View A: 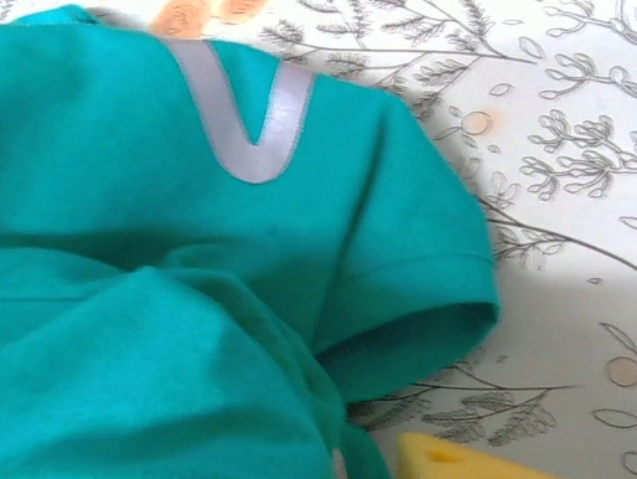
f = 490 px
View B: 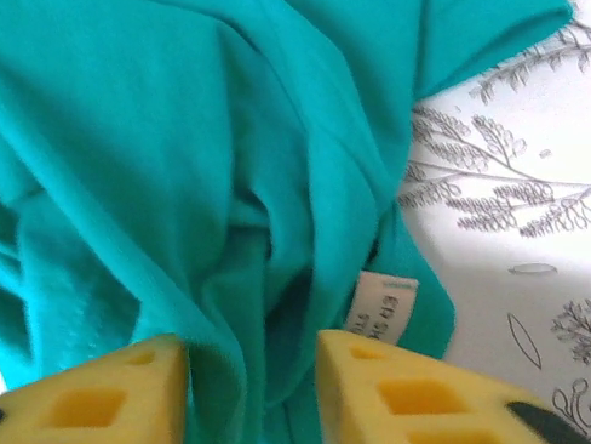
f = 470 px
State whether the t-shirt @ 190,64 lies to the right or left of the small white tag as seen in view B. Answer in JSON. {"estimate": "left"}
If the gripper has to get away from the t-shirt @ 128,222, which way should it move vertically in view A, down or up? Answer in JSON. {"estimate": "down"}
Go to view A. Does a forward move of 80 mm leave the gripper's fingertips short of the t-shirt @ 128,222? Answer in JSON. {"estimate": false}
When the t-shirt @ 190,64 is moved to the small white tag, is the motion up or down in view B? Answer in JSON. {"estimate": "down"}
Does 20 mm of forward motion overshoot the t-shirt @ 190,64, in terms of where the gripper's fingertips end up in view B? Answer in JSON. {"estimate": false}
